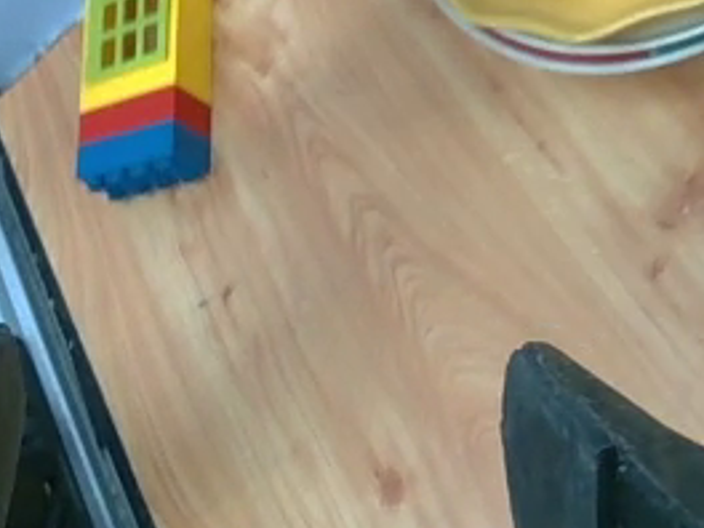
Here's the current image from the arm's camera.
Prompt: Can you tell how far the surface at <94, 433> is from the camera? Answer in centimeters. A rough figure will do. Return JSON.
Response: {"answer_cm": 58}

Prompt: Is the distance from the camera to the surface at <457, 276> smaller than the distance from the camera to the surface at <25, 329>? Return JSON.
Response: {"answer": true}

Prompt: Say the depth of the surface at <566, 126>. Answer in centimeters. A rough figure will do. Return JSON.
Response: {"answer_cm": 49}

Prompt: I want to know how far the surface at <665, 332> is from the camera. Answer in centimeters. A rough figure will do. Return JSON.
Response: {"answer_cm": 45}

Prompt: What's the distance to the surface at <369, 36> from the camera position? Answer in centimeters. A rough figure will do. Return JSON.
Response: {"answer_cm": 56}

Prompt: How far from the camera would you say the surface at <510, 225> is? Answer in centimeters. A rough figure will do. Return JSON.
Response: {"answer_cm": 49}

Prompt: Next, the distance between the surface at <94, 433> and the surface at <457, 276>. Answer in centimeters. A rough figure will do. Return JSON.
Response: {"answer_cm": 21}

